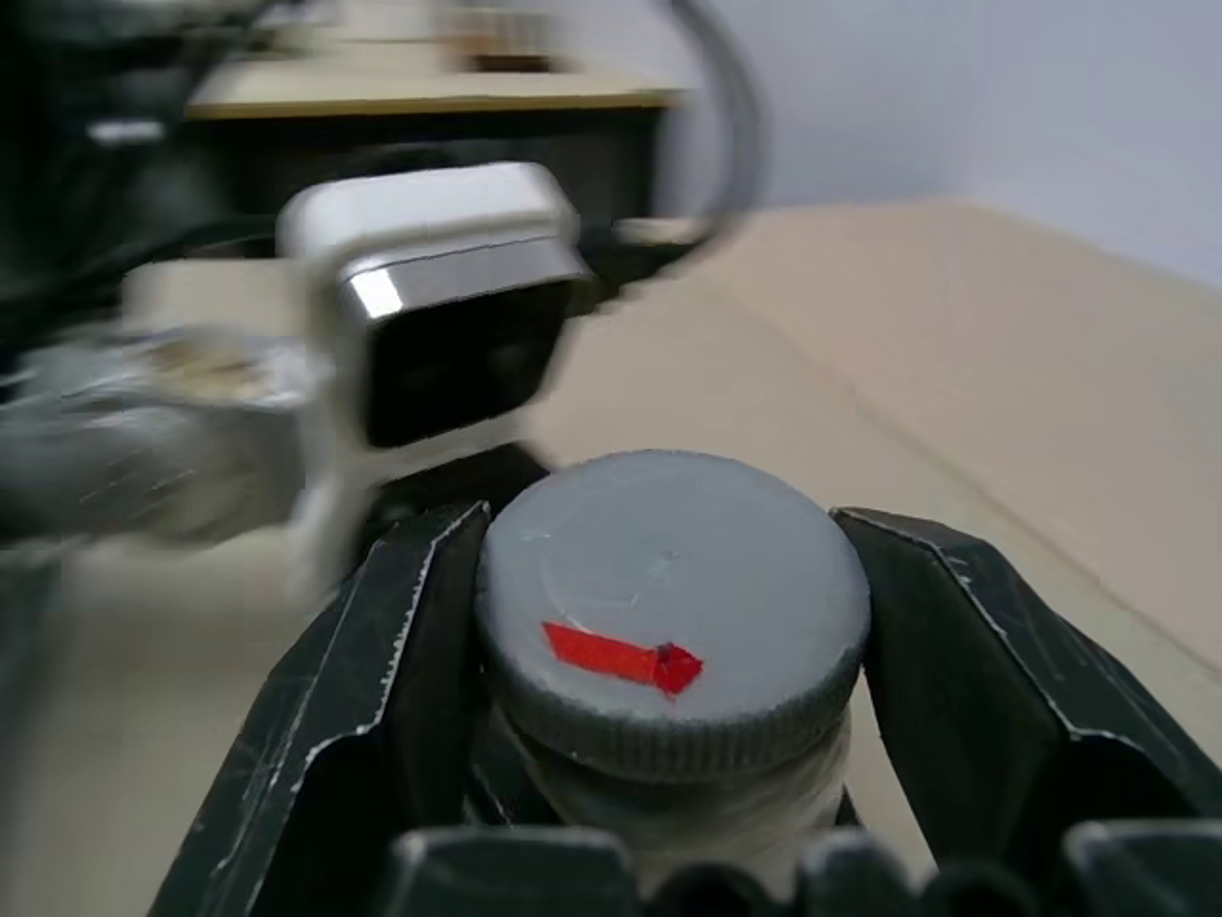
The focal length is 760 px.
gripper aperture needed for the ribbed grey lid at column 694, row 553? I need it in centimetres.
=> I'd put it at 4.3 cm.
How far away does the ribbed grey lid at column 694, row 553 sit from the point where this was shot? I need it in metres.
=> 0.091 m, roughly.
